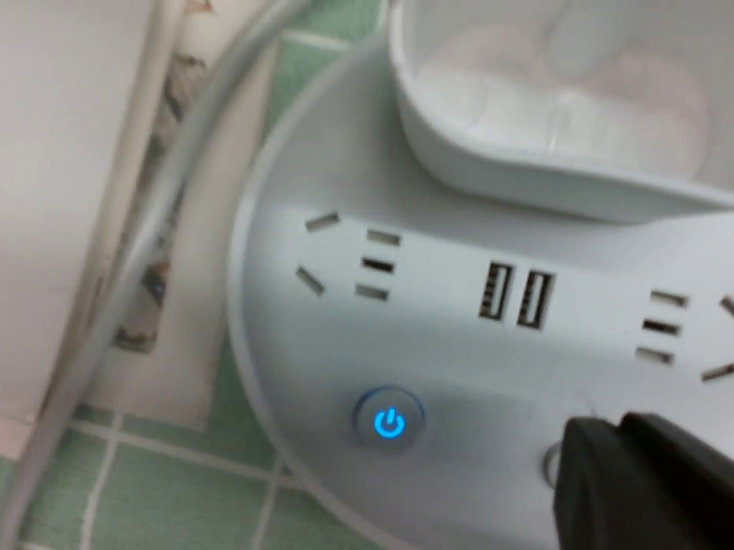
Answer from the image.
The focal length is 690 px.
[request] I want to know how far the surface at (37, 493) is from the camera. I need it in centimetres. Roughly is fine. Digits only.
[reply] 19
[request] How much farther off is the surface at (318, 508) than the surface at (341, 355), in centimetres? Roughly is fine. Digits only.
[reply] 3
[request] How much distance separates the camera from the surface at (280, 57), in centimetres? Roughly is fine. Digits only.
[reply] 18
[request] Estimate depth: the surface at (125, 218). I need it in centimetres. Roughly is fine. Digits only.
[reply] 16
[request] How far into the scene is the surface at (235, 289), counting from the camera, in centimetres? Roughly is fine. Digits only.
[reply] 16
